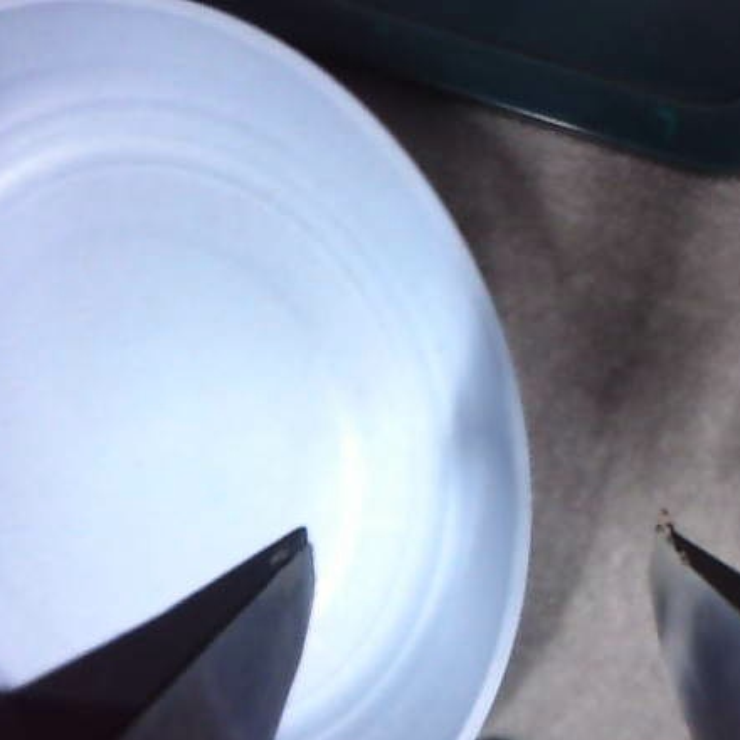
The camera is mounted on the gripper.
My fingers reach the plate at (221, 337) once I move 6.2cm to the left, 2.2cm up and 6.6cm forward.
